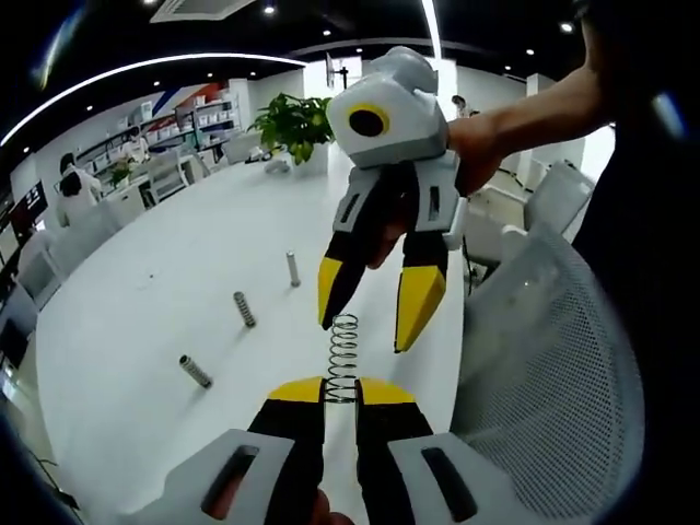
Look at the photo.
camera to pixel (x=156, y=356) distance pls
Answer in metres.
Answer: 0.241
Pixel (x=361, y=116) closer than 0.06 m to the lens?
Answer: No.
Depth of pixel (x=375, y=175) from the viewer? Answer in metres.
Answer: 0.166
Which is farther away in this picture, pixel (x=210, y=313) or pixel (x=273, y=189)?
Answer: pixel (x=273, y=189)
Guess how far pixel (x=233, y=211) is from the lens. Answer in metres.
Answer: 0.602
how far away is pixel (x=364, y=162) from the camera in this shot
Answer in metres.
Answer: 0.166
